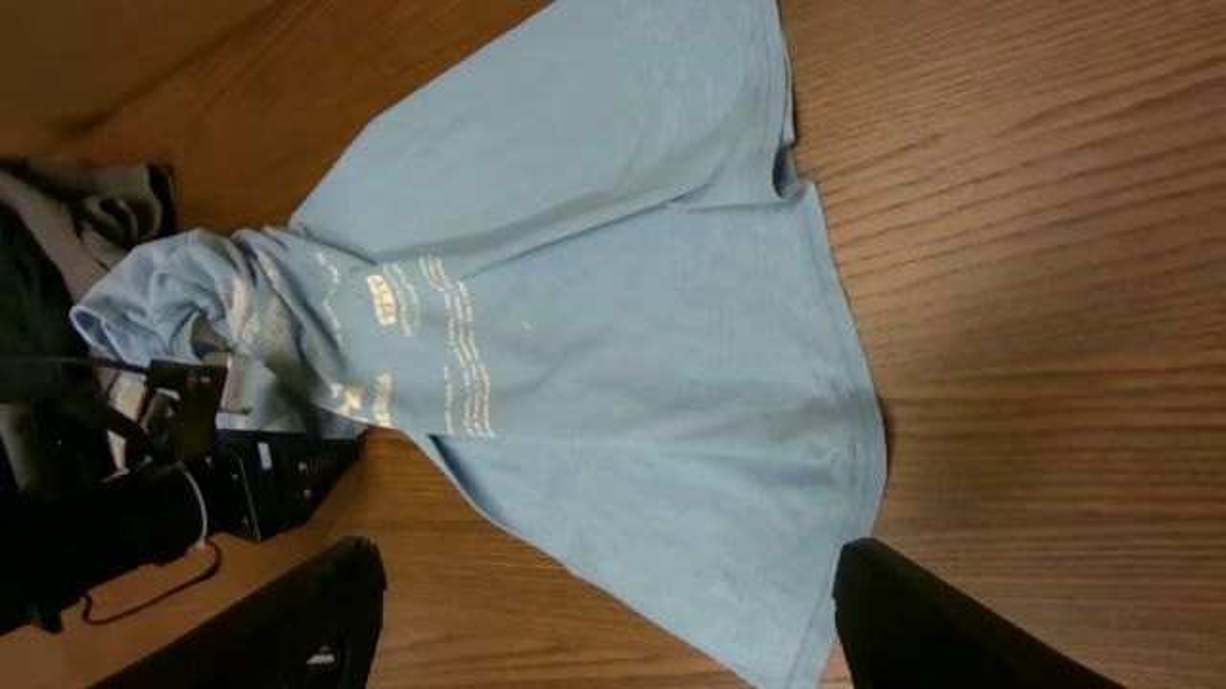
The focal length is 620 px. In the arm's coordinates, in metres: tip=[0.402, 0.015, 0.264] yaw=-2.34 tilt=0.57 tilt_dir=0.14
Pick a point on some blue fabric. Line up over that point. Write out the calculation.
Blue fabric: pixel (543, 293)
Going straight down, the gripper lands at: (835, 365)
Error right in the image ≈ -0.190 m
Error up in the image ≈ 0.036 m
Image right, in the arm's axes = (cos(yaw), sin(yaw)) = (cos(-2.34), sin(-2.34)) = (-0.696, -0.718)
Image up, in the arm's axes = (-sin(yaw), cos(yaw)) = (0.718, -0.696)
Move = error right * image right + error up * image up = -0.190 * (-0.696, -0.718) + 0.036 * (0.718, -0.696) = (0.158, 0.111) m
Goal = tip + move = (0.402, 0.015) + (0.158, 0.111) = (0.560, 0.126) m
Distance to move = sqrt(0.158^2 + 0.111^2) = 0.193 m
Lined up before moving (within 0.02 m)? 0.193 >= 0.02, so no
